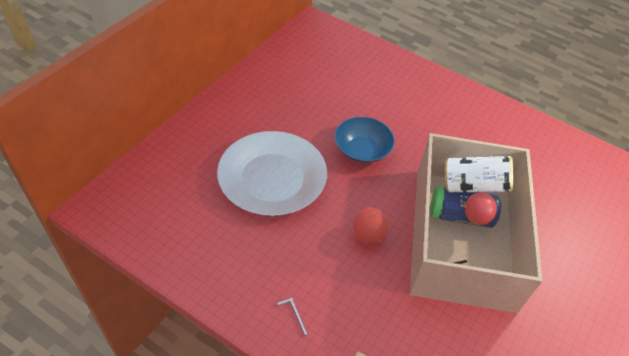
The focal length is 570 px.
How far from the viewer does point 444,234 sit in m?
1.120

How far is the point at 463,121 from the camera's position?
132.9 centimetres

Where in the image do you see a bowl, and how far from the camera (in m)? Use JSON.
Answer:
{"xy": [364, 139], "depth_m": 1.268}

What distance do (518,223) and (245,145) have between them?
579 millimetres

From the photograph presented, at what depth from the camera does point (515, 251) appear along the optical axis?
3.539 ft

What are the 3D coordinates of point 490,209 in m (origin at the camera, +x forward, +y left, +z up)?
(1.032, -0.323, -0.058)

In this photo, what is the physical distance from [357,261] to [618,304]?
49.6 centimetres

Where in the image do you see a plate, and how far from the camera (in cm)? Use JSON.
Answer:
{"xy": [272, 173], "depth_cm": 119.0}

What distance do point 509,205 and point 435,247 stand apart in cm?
20.0

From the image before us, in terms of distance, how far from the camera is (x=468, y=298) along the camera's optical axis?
101.0 centimetres

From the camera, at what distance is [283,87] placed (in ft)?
4.477

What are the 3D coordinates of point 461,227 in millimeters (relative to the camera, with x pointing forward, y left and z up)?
(1132, -294, -100)

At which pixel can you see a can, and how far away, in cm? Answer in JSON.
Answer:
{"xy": [479, 174], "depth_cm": 104.2}

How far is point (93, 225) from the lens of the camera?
109.1cm

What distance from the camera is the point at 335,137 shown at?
121.9cm

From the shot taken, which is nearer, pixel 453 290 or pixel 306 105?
pixel 453 290

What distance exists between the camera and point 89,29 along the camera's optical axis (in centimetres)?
259.4

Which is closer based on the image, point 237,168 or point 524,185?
point 524,185

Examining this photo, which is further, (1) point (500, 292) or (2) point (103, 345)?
(2) point (103, 345)

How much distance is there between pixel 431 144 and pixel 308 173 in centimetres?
26.1
